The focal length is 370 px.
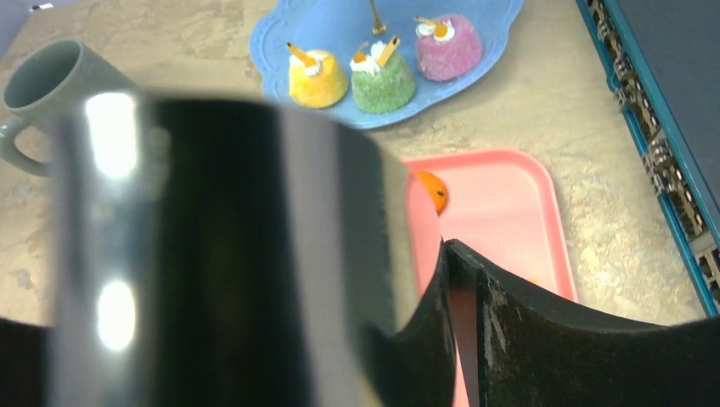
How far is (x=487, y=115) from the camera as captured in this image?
0.964ft

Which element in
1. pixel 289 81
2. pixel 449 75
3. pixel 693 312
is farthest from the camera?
pixel 289 81

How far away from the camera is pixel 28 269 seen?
363 mm

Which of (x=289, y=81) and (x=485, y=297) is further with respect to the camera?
(x=289, y=81)

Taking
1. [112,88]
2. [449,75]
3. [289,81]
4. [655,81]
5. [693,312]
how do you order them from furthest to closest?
1. [112,88]
2. [289,81]
3. [449,75]
4. [655,81]
5. [693,312]

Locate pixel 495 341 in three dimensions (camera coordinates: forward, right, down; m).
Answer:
(0.083, 0.029, 0.030)

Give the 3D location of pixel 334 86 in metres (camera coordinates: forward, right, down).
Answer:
(0.325, -0.028, -0.109)

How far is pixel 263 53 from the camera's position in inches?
14.76

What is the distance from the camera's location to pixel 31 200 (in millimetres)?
407

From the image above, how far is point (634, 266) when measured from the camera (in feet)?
0.729

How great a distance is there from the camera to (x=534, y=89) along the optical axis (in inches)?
11.50

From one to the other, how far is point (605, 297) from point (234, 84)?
38.4cm

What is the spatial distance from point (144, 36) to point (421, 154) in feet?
1.415

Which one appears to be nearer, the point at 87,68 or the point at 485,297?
the point at 485,297

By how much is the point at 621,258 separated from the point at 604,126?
99 mm

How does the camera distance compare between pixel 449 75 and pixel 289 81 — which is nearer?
pixel 449 75

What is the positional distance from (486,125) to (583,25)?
12.4cm

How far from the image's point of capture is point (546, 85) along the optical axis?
291 mm

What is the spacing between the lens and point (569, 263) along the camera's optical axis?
0.728 feet

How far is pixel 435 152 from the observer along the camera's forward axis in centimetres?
29.3

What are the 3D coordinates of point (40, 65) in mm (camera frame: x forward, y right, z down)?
(372, -333, -147)

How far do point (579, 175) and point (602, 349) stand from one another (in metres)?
0.239

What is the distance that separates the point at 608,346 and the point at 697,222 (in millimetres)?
215
